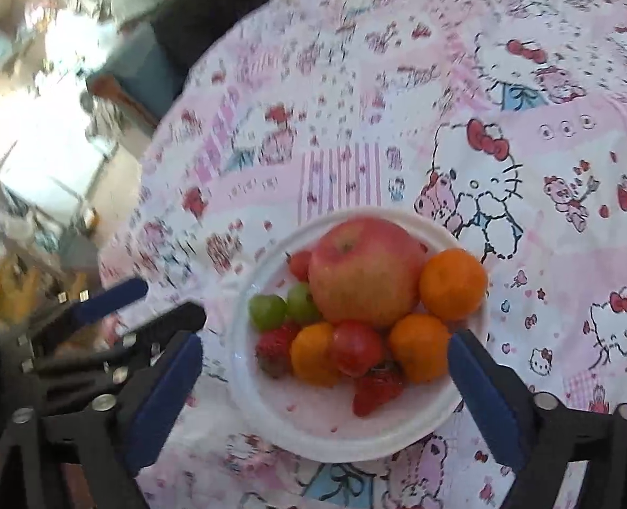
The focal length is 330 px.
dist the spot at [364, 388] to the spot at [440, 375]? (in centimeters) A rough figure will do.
5 cm
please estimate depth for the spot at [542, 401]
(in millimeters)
64 mm
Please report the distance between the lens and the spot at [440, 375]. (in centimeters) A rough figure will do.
19 cm
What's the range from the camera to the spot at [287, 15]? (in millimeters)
562 mm
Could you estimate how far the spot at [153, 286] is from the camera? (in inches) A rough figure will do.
14 in
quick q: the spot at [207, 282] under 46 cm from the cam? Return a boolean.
true
